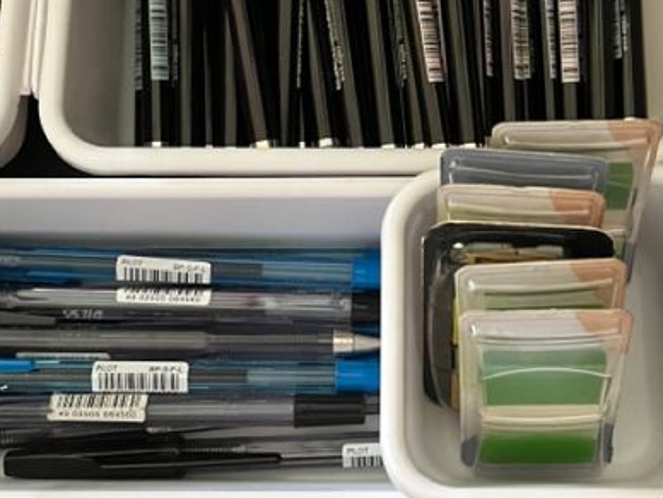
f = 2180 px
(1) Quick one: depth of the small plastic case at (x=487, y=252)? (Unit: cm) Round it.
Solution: Close to 52 centimeters.
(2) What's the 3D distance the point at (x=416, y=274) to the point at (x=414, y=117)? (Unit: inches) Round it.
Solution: I'd say 2 inches.
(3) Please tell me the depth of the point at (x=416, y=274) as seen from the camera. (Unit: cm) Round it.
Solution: It's roughly 54 centimeters from the lens.
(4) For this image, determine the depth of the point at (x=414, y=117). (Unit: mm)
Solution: Close to 586 millimeters.
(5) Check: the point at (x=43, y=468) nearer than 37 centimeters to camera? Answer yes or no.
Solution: No
